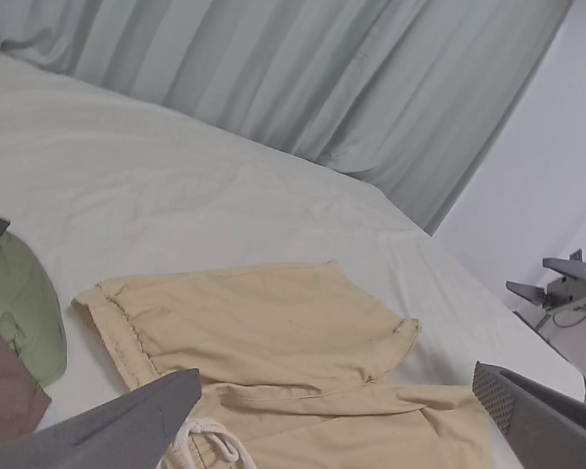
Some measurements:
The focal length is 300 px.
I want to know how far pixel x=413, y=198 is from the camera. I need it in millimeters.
Around 1918 mm
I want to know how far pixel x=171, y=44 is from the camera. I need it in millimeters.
Around 899 mm
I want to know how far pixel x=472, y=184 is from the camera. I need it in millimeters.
Around 1969 mm
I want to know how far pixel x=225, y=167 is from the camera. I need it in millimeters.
Around 801 mm
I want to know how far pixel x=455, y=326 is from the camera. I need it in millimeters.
Around 625 mm
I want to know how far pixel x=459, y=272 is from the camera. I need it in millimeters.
Around 1077 mm
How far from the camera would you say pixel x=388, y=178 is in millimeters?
Around 1718 mm
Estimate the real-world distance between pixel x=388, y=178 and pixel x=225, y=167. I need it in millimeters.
Around 1204 mm
